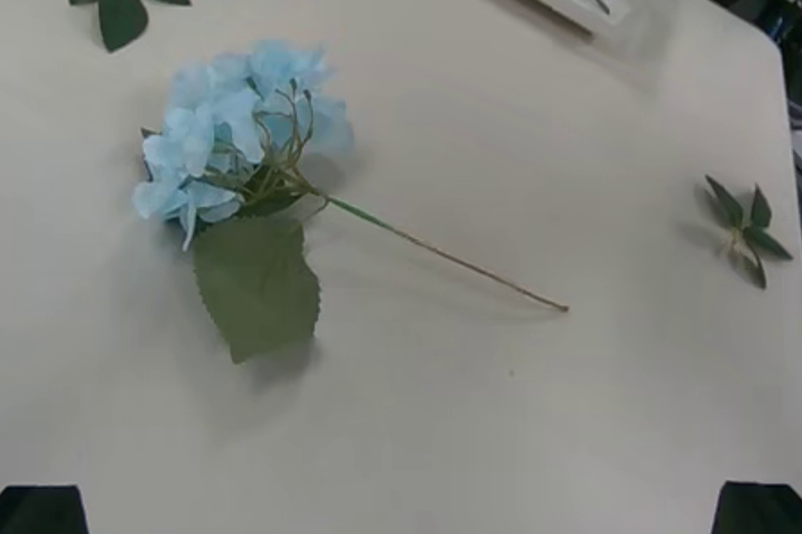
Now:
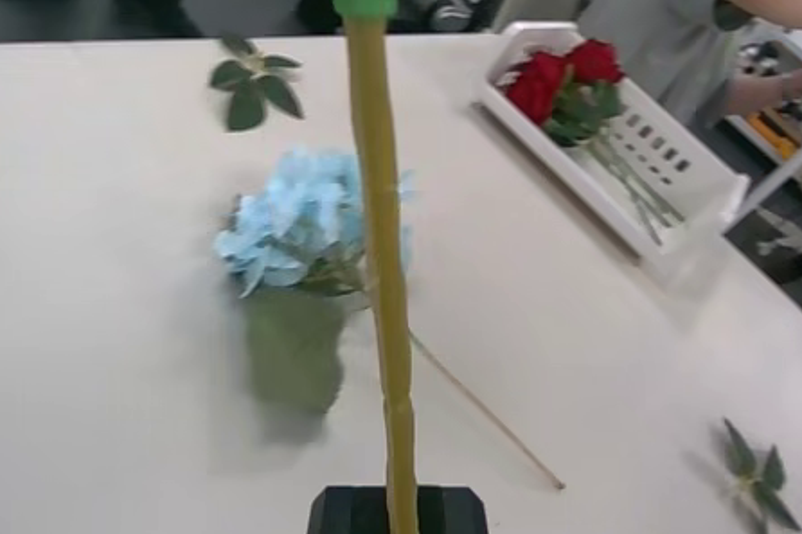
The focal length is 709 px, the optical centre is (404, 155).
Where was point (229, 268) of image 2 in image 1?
[160, 218]
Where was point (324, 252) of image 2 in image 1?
[255, 171]
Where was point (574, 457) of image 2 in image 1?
[571, 274]
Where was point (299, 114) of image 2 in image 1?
[184, 0]
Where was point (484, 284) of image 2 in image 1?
[439, 125]
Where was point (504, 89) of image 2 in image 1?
out of view
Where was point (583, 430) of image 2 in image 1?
[574, 243]
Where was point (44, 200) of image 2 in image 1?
out of view
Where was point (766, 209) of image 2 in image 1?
out of view
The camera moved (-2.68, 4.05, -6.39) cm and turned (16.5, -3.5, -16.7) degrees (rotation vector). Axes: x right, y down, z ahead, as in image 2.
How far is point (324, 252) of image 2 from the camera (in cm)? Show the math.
Match in image 1: (255, 171)
Lens distortion: small
With the camera's turn undone = (255, 171) rotated by (-16.5, 3.5, 16.7) degrees = (266, 338)
Parallax in y = 338 - 252 = 86 px
Pixels from centre = 338 - 155 = 183 px
Depth = (focal length × move down - pixels from centre × move ahead) / parallax = (709 × 4.05 - 183 × (-6.39)) / 86 = (2871.45 - (-1169.37)) / 86 = 4040.82 / 86 = 47.0 cm
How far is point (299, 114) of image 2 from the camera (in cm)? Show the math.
Match in image 1: (184, 0)
Lens distortion: small
With the camera's turn undone = (184, 0) rotated by (-16.5, 3.5, 16.7) degrees = (259, 157)
Parallax in y = 157 - 114 = 43 px
Pixels from centre = 157 - 155 = 2 px
Depth = (focal length × move down - pixels from centre × move ahead) / parallax = (709 × 4.05 - 2 × (-6.39)) / 43 = (2871.45 - (-12.78)) / 43 = 2884.23 / 43 = 67.1 cm
